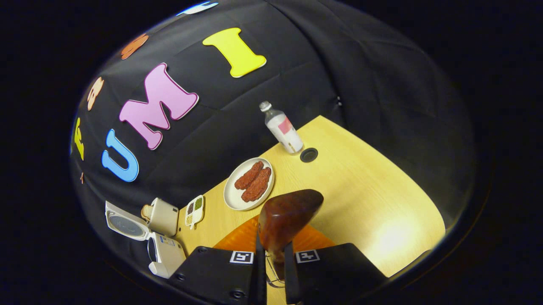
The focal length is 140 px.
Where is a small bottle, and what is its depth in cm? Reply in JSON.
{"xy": [278, 123], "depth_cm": 37.1}
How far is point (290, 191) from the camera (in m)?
0.341
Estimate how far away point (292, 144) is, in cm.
41.4
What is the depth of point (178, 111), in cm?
45.4
